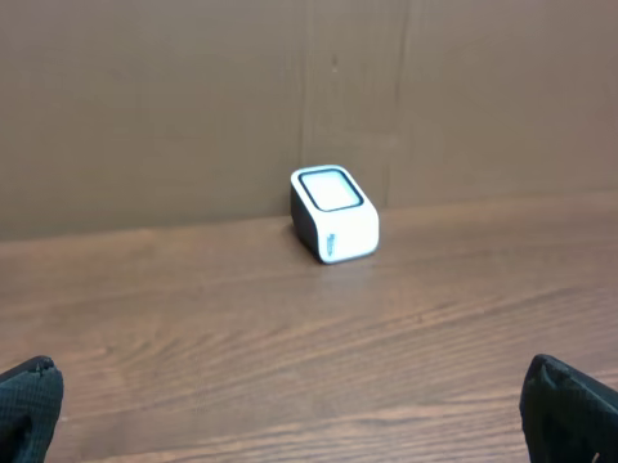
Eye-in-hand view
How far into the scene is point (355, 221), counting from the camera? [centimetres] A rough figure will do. 54
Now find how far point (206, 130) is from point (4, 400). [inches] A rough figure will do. 22
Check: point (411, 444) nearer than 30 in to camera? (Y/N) Y.
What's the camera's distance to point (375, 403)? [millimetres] 358
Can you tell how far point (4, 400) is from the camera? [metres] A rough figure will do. 0.07
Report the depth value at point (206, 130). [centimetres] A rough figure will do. 59
